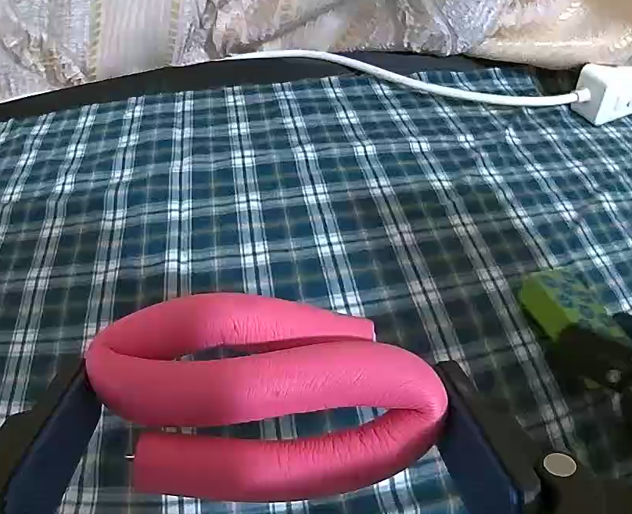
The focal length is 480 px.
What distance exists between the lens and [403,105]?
1.137 feet

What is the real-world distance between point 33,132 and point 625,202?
1.429 feet

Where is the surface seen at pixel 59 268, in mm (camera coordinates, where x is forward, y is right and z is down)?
(225, -132, 7)

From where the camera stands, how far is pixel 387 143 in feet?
1.005

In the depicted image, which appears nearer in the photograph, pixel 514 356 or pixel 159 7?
pixel 514 356

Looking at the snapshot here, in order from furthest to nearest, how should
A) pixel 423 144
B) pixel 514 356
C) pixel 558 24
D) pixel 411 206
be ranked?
pixel 558 24
pixel 423 144
pixel 411 206
pixel 514 356

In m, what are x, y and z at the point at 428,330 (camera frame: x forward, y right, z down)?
(0.211, 0.051, 0.033)

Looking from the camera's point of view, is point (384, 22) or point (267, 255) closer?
point (267, 255)

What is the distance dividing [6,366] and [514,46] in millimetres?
434

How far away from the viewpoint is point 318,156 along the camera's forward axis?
296 millimetres

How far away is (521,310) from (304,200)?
130 millimetres

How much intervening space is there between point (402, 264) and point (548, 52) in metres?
0.270

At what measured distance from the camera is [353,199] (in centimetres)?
27.0

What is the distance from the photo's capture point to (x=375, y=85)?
36.6 cm

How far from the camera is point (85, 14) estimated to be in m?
0.319

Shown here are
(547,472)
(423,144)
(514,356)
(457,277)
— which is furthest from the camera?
(423,144)

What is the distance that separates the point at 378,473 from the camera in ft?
0.326

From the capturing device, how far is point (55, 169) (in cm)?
28.2

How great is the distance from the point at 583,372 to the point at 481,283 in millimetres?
76

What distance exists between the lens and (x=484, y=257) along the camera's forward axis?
0.243m

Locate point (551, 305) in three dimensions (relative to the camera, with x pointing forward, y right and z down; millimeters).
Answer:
(198, 106, 22)

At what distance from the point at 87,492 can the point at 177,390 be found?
9.6 centimetres

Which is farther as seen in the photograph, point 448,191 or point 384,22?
point 384,22
